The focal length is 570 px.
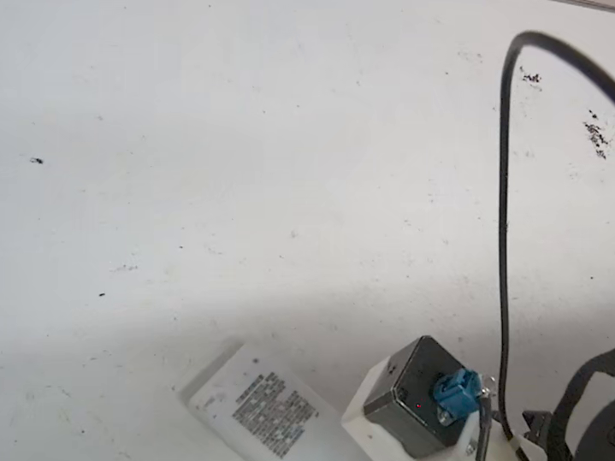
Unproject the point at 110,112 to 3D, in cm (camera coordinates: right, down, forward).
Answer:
(-12.5, -7.2, 42.9)

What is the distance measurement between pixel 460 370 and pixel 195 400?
16.7 centimetres

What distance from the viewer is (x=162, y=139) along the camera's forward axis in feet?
1.400

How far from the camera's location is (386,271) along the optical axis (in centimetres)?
41.0

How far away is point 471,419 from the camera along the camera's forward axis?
0.215 metres

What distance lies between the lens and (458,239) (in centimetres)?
44.4

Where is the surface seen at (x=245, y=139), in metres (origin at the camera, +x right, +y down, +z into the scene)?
(-0.040, -0.061, 0.446)

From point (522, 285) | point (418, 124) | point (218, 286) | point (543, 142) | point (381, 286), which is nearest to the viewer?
point (218, 286)

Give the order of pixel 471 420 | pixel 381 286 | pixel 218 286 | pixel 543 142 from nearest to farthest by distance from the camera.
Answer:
pixel 471 420
pixel 218 286
pixel 381 286
pixel 543 142

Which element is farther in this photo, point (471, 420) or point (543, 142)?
point (543, 142)

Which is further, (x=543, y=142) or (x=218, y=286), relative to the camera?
(x=543, y=142)

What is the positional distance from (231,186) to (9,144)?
0.128 meters

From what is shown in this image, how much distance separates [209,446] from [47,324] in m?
0.105

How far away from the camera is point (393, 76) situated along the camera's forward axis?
53.3cm

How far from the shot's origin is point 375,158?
470 millimetres

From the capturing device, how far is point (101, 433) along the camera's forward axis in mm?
313

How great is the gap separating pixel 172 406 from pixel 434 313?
180 mm

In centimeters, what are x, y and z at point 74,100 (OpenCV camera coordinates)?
(-14.6, -7.8, 42.7)

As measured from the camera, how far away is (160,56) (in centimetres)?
47.0

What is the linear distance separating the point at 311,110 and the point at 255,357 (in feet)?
0.684

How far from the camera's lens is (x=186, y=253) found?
38.2 centimetres

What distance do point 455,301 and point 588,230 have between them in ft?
0.574
